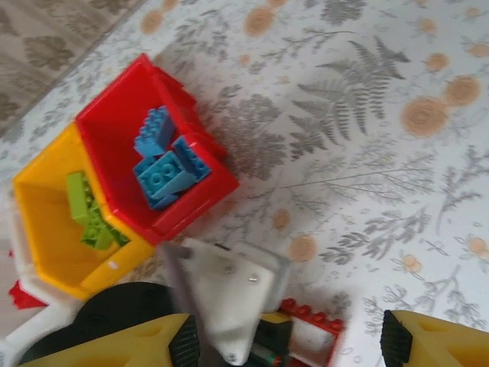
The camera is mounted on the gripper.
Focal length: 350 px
Are the robot's fingers to the left of the yellow bin at 80,269?
1: Yes 2: No

2

With the gripper not moving, is it right or left that the red container at 110,120 must go in the image to align with it?
1: right 2: left

1

If the gripper stays put, does the blue lego at 152,141 need to shift left to align with it?
1: No 2: Yes

1

Picture-wise, does getting the red container at 110,120 to the yellow bin at 80,269 require moving it down or up?
1: down 2: up

1

